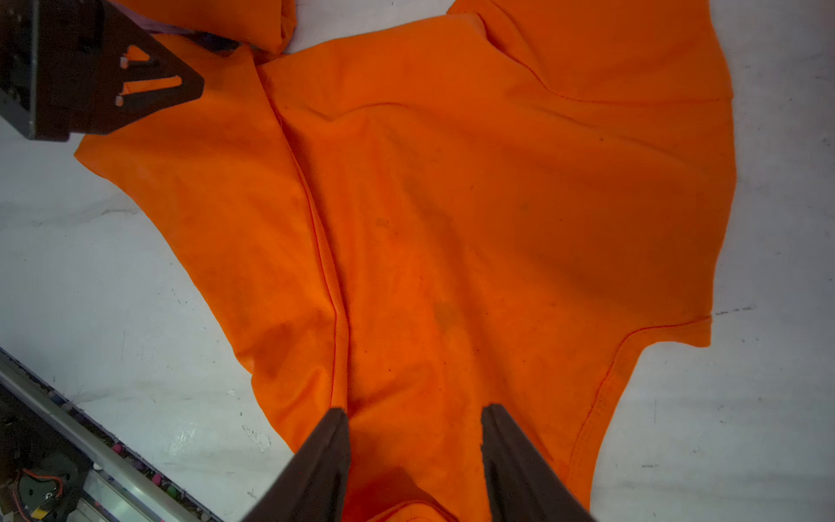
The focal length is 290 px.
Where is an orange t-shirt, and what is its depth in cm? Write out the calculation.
Location: (436, 202)
Edge pixels: (202, 293), (724, 229)
Size in the image = √((724 - 202)² + (293 - 229)²) = 526 px
Physical size ≈ 39.2 cm
Depth = focal length × physical size / size in the image = 290 × 39.2 / 526 = 21.6 cm
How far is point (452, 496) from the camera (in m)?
0.214
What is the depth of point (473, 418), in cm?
21.3
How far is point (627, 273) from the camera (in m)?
0.198
